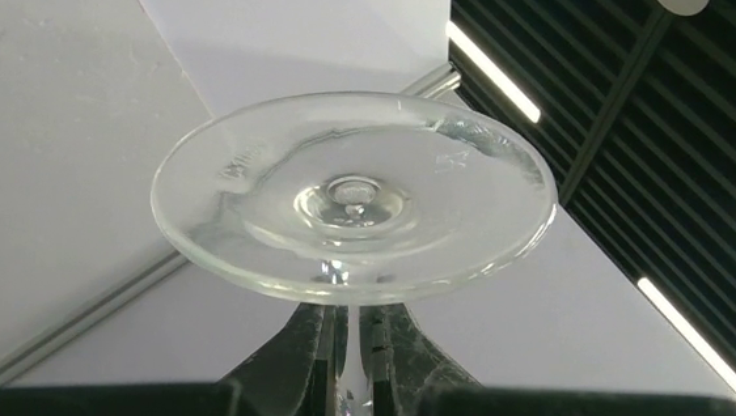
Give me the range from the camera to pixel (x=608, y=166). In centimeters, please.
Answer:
~271.2 centimeters
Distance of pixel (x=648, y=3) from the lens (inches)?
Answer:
~81.2 inches
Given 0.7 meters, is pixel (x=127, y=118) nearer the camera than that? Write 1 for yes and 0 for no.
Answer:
1
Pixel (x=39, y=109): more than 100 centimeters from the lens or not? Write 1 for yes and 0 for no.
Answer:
0
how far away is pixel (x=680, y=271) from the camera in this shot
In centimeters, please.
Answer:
~268.6 centimeters
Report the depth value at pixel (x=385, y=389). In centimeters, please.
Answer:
~8.0 centimeters
